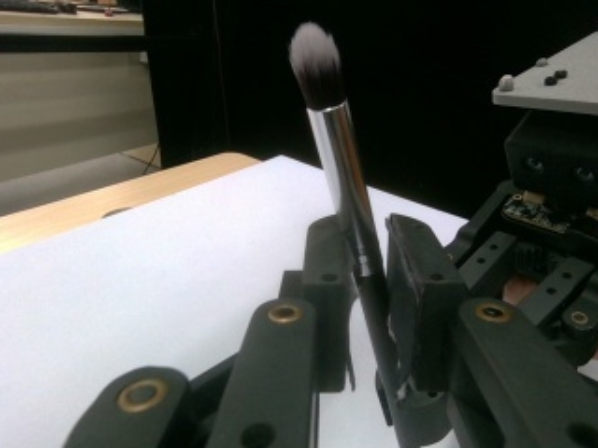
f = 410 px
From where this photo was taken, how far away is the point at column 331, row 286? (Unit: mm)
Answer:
Roughly 74 millimetres
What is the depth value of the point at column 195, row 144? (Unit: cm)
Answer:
Roughly 146.1 centimetres
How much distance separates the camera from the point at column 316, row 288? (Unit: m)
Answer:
Roughly 0.074 metres
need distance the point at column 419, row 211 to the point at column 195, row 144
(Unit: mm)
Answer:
Roughly 1130 millimetres
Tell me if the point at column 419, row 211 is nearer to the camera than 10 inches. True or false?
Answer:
False
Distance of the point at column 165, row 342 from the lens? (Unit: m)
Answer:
Roughly 0.278 metres
